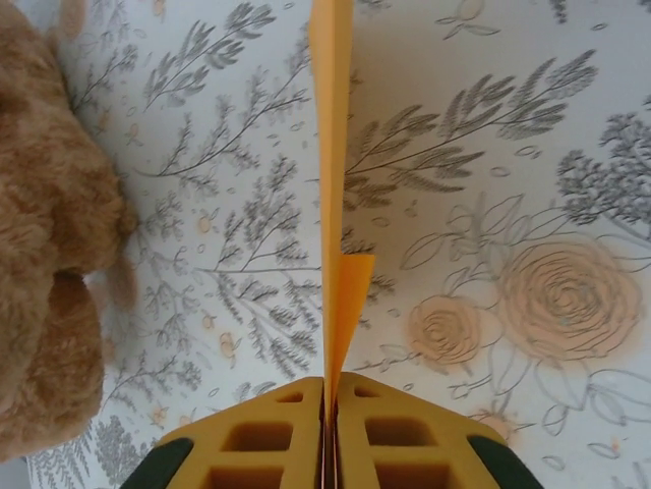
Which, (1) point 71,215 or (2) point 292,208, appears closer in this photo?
(2) point 292,208

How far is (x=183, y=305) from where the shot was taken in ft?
0.779

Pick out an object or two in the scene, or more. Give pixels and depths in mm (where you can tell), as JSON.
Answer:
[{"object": "folded orange-yellow paper sheet", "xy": [331, 153]}, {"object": "brown plush teddy bear", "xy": [51, 255], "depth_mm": 202}]

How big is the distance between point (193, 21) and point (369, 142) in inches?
5.20

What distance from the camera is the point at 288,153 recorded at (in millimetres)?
187

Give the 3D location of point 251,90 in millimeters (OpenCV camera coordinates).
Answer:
(-34, -76, 197)

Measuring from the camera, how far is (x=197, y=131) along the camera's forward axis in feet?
0.726

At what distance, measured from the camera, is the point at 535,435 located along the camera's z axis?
5.30 inches

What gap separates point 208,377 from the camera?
9.03 inches

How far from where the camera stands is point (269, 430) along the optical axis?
72mm

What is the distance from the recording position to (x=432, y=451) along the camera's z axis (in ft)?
0.195

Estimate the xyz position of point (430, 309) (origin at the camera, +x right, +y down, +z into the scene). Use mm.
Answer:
(42, 25, 153)

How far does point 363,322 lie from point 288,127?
0.095 m

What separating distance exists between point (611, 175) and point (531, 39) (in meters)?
0.051

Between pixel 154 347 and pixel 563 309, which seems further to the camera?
pixel 154 347

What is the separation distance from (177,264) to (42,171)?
84 mm

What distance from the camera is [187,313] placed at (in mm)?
236

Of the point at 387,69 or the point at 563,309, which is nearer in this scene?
the point at 563,309
